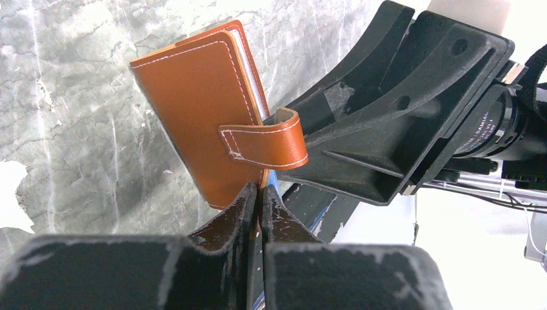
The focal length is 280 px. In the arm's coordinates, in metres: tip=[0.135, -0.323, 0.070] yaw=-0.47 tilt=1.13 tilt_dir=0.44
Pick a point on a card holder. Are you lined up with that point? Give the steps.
Card holder: pixel (198, 79)
Where the gripper would land if lowered vertically: (189, 176)
Error right in the image: about -0.033 m (measured in the arm's xy plane; from this camera angle, the point appears right of the landing spot)
Error up in the image: about 0.054 m
Image right, in the arm's axes = (cos(yaw), sin(yaw)) = (cos(-0.47), sin(-0.47)) = (0.892, -0.453)
Image up, in the arm's axes = (-sin(yaw), cos(yaw)) = (0.453, 0.892)
Move = error right * image right + error up * image up = -0.033 * (0.892, -0.453) + 0.054 * (0.453, 0.892) = (-0.005, 0.063) m
New position = tip + move = (0.135, -0.323) + (-0.005, 0.063) = (0.130, -0.260) m
Distance to move = sqrt((-0.005)^2 + 0.063^2) = 0.063 m
Lined up (within 0.02 m)? 0.063 >= 0.02, so no
